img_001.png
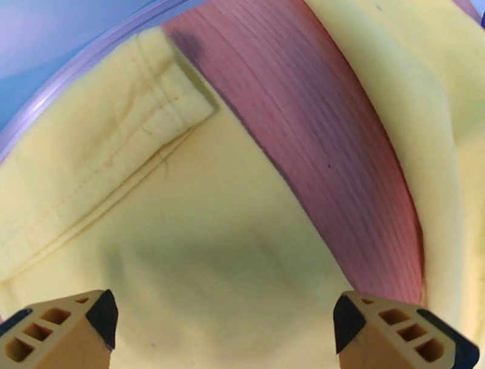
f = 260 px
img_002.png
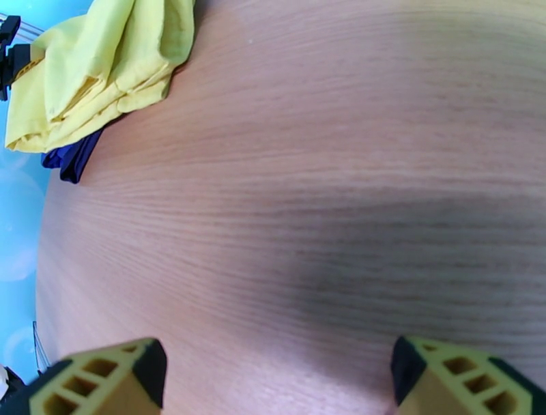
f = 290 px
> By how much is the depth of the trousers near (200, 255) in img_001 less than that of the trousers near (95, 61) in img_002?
6.6 centimeters.
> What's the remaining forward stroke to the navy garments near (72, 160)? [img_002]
Approximately 23.7 centimeters.
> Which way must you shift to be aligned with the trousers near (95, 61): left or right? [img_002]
Left.
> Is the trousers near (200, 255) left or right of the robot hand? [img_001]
Left.
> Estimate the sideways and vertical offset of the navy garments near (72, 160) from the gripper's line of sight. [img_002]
Left 27.5 centimeters, up 1.3 centimeters.
